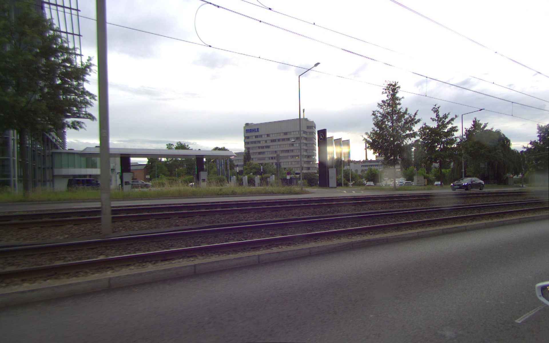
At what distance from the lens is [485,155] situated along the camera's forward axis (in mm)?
44173

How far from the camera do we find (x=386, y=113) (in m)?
36.3

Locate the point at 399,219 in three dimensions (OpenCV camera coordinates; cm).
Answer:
(440, 156, 1007)

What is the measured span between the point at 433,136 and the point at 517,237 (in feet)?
121

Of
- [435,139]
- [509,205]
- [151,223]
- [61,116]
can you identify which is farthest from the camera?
[435,139]

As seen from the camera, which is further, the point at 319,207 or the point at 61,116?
the point at 61,116

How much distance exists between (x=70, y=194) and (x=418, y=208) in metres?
19.7

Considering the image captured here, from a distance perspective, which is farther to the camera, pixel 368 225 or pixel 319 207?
pixel 319 207

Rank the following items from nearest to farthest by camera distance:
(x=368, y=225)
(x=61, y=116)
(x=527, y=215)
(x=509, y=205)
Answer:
(x=368, y=225) → (x=527, y=215) → (x=509, y=205) → (x=61, y=116)

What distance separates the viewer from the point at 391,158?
3548 centimetres

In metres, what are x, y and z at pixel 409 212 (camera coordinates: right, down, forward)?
(5.39, 1.52, 11.46)

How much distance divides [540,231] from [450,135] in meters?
39.1

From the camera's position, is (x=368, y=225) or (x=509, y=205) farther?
(x=509, y=205)

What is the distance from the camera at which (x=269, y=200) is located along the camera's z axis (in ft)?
39.9

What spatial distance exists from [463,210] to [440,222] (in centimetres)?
479

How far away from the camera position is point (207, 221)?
26.4 ft

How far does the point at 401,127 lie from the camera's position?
1353 inches

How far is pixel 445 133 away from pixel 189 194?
1400 inches

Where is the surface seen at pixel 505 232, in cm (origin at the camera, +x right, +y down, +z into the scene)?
(600, 149, 737)

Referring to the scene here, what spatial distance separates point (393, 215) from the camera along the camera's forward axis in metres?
10.7

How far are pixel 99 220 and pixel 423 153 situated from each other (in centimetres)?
4249

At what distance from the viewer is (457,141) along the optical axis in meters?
39.9

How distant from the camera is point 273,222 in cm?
823
